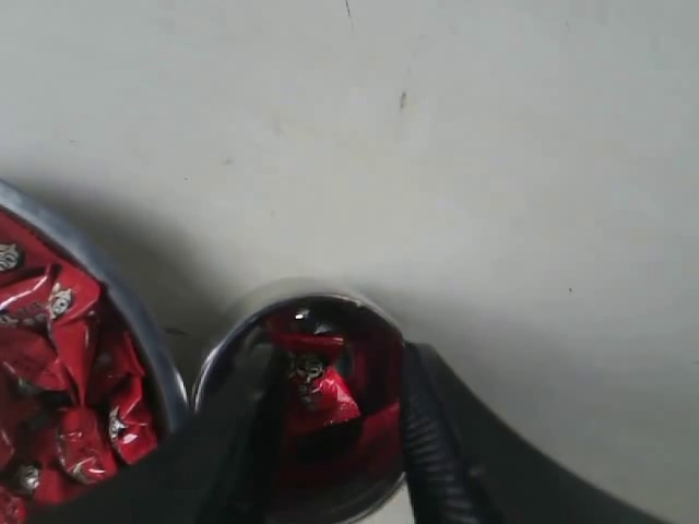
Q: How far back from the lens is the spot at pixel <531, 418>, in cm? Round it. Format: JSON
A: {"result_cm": 25}
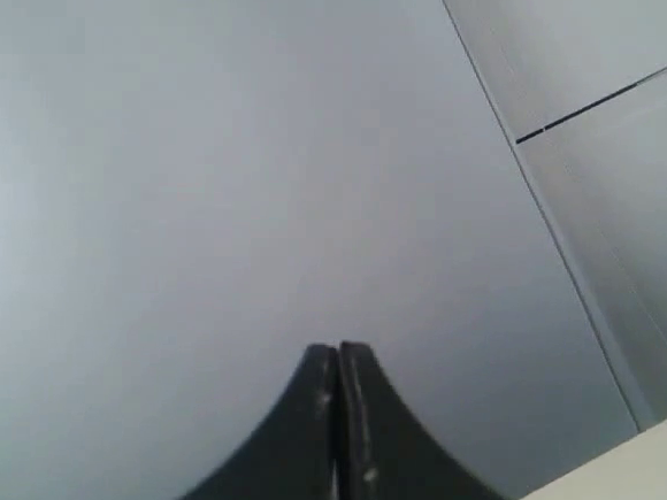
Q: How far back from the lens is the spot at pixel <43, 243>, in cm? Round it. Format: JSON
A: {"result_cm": 68}
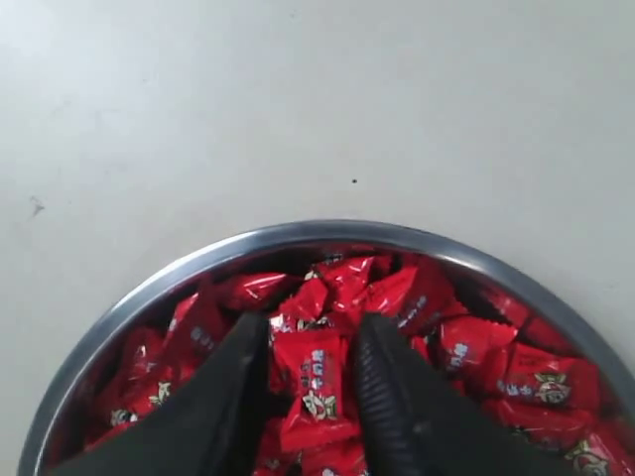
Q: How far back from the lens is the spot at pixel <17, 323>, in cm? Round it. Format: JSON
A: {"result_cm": 22}
